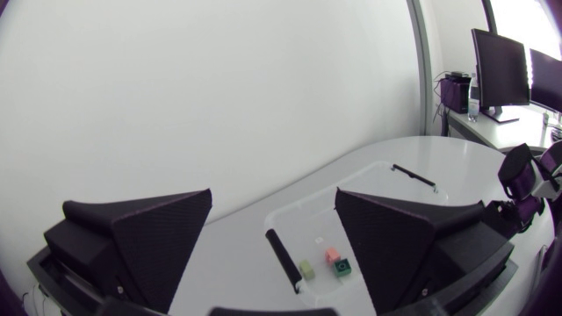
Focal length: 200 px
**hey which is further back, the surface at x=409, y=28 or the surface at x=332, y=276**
surface at x=409, y=28

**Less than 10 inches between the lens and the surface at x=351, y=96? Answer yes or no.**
no

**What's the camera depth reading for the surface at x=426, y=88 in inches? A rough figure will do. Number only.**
27

